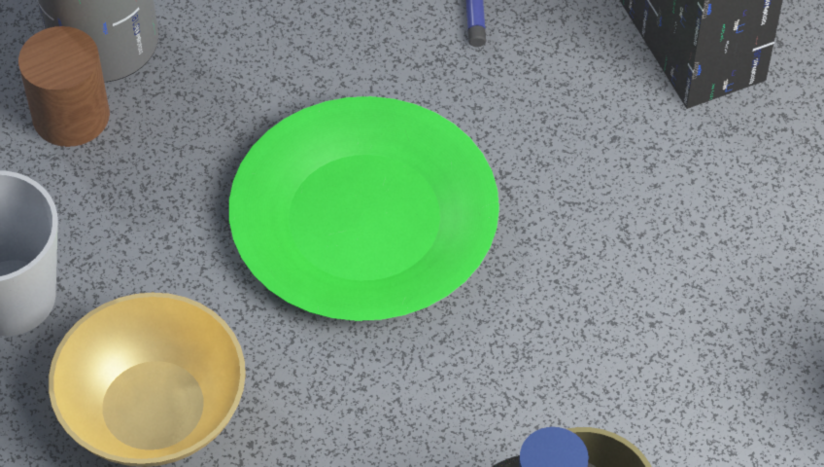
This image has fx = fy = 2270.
Q1. Is the plate near (363, 208) at less than 2 m from the camera?
A) Yes
B) No
A1. A

Q2. Quick one: depth of the point at (339, 162)?
A) 0.86 m
B) 1.46 m
A2. B

Q3. If I'm looking through this camera, how far away is the bowl near (147, 378)?
A) 0.92 m
B) 1.37 m
A3. B

Q4. What's the z-distance of the cylinder near (64, 86) from the camera?
A) 6.84 m
B) 15.00 m
C) 1.42 m
D) 3.12 m
A4. C

Q5. Range to the point at (135, 35)?
A) 0.17 m
B) 0.35 m
C) 1.47 m
D) 0.72 m
A5. C

